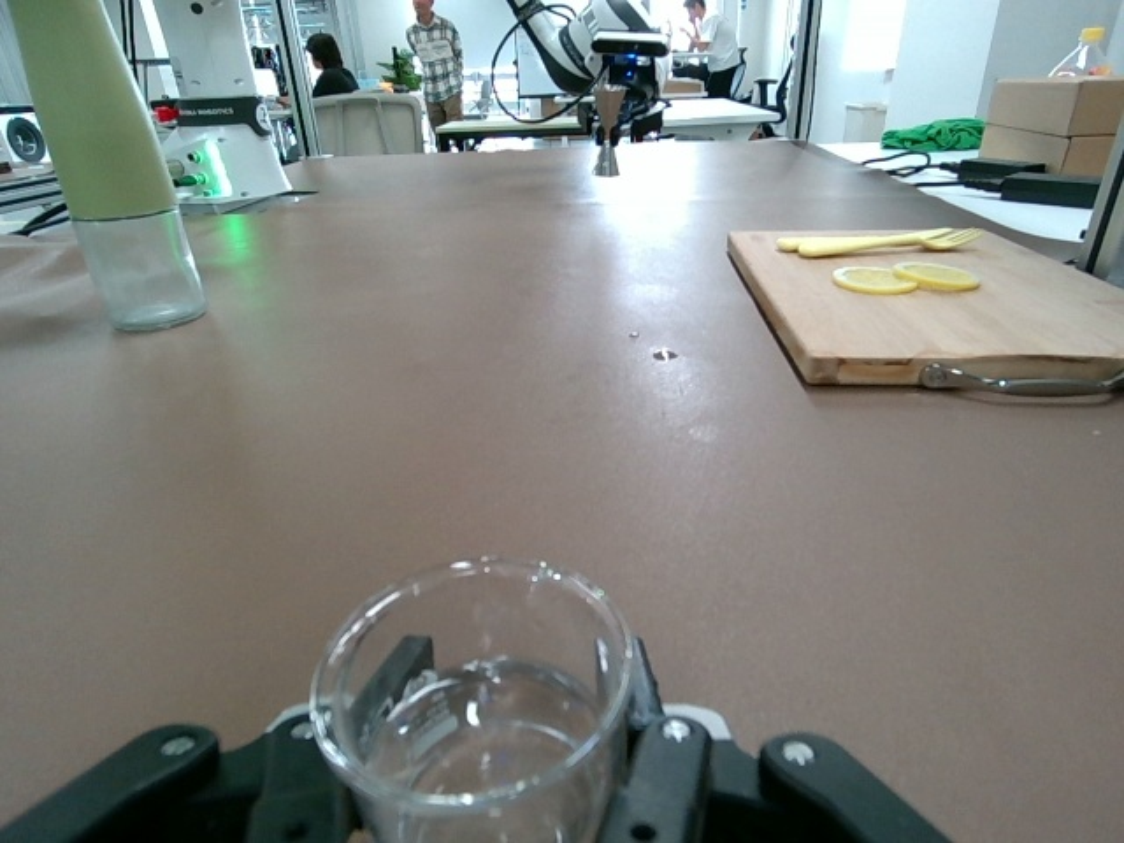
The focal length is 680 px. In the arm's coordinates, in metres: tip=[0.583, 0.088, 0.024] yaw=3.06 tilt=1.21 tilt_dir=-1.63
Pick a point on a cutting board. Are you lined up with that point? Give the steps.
Cutting board: at (1040, 317)
Going straight down, the gripper lands at: (532, 758)
Error right in the image ≈ 0.306 m
Error up in the image ≈ 0.278 m
Image right, in the arm's axes = (cos(yaw), sin(yaw)) = (cos(3.06), sin(3.06)) = (-0.997, 0.082)
Image up, in the arm's axes = (-sin(yaw), cos(yaw)) = (-0.082, -0.997)
Move = error right * image right + error up * image up = 0.306 * (-0.997, 0.082) + 0.278 * (-0.082, -0.997) = (-0.328, -0.252) m
Target = tip + move = (0.583, 0.088) + (-0.328, -0.252) = (0.255, -0.164) m
Distance to move = sqrt((-0.328)^2 + (-0.252)^2) = 0.414 m
Lined up (within 0.02 m)? 0.414 >= 0.02, so no
